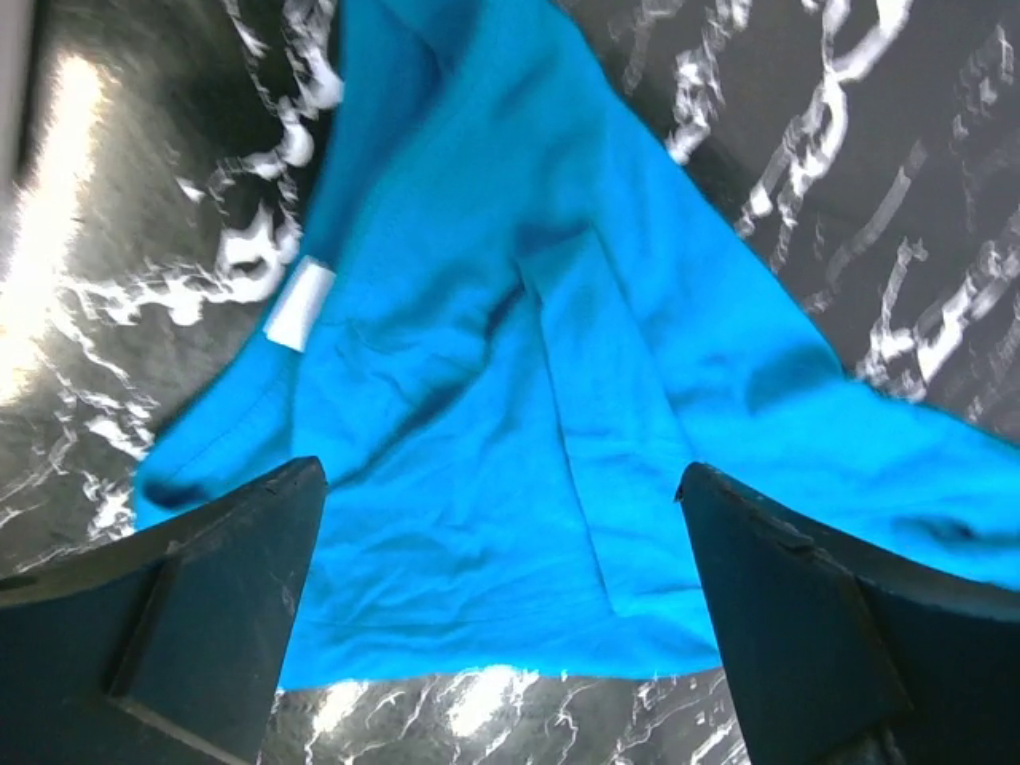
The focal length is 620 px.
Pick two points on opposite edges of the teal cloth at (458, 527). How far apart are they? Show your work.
Actual span ≈ 22.2 cm
Edge pixels: (306, 686), (737, 238)
Span in pixels = √((737 - 306)² + (686 - 238)²) = 622 px
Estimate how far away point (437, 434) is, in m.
0.20
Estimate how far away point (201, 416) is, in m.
0.18
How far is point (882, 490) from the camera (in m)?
0.29
